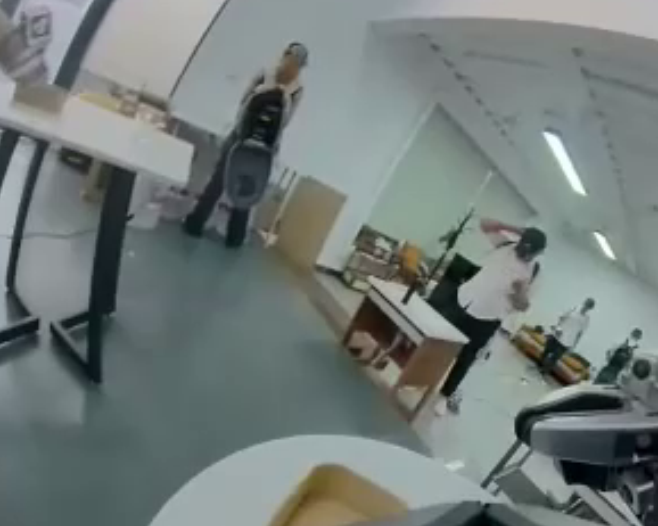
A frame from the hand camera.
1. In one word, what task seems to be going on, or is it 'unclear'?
Unclear
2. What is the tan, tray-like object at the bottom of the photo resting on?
It is resting on a round white surface.
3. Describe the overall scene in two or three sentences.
The tilted view shows a large indoor room with a grey-green floor, pale walls and bright ceiling lights. Several people stand around the room, near tables and assorted items, with a white table with dark legs on the left. A round white surface holding a tan tray-like object is in the foreground, and grey and black machinery is at the lower right.
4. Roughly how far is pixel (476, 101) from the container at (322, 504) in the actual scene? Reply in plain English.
From pixel (476, 101) to the container at (322, 504) it is 15.7 ft.
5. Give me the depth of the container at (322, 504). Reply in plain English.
From the lens, the container at (322, 504) is about 1.0 ft away.
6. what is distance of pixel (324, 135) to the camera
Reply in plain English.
From the look of it, pixel (324, 135) is 12.2 ft from the camera.
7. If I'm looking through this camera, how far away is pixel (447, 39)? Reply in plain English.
Pixel (447, 39) is at a depth of 10.5 ft.
